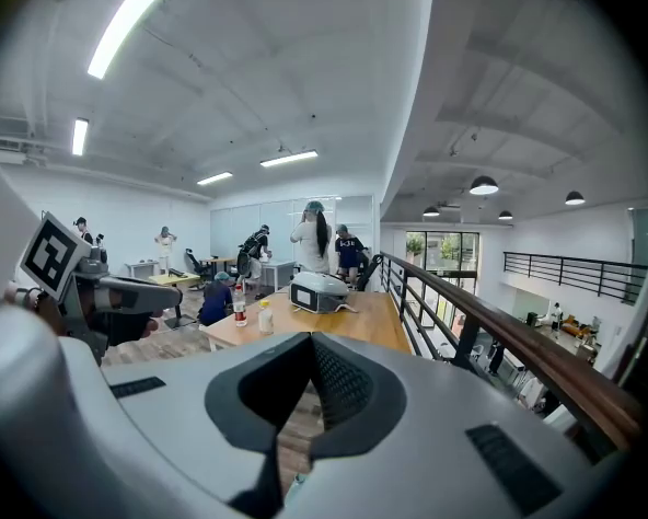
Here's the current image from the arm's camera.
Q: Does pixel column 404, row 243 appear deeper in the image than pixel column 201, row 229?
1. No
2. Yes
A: 2
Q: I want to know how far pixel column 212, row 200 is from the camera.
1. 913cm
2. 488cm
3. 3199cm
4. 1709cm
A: 2
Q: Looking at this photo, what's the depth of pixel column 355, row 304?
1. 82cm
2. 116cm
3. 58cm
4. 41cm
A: 2
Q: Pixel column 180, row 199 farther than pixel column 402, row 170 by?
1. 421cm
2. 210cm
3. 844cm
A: 2
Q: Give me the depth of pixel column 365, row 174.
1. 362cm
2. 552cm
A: 1
